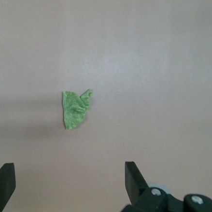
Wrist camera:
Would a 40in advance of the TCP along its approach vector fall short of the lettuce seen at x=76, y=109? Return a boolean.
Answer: false
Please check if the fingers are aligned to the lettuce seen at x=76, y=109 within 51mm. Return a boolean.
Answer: true
